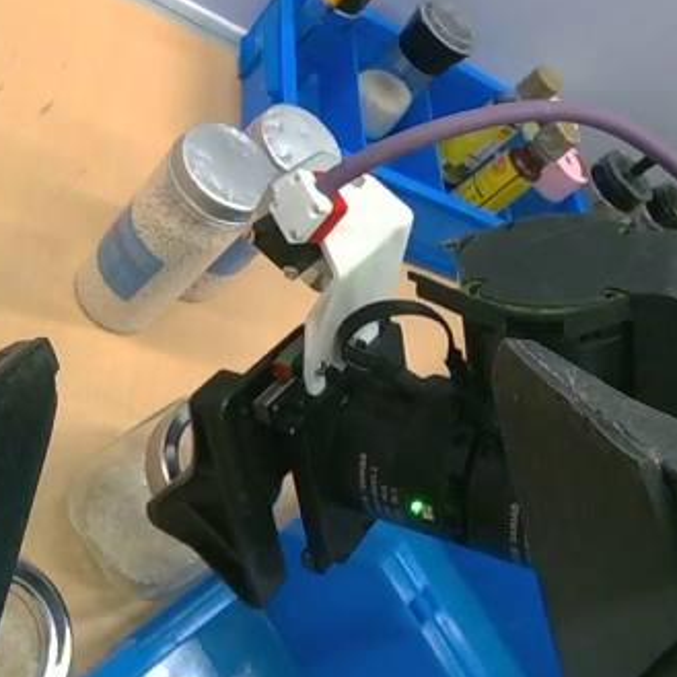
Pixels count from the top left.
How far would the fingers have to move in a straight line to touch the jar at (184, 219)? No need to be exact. Around 0.28 meters to the jar at (184, 219).
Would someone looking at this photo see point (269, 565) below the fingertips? Yes.
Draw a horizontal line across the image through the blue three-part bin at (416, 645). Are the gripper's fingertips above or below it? In the image, the gripper's fingertips are above the blue three-part bin at (416, 645).
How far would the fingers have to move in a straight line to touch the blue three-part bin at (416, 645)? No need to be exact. Around 0.30 meters to the blue three-part bin at (416, 645).
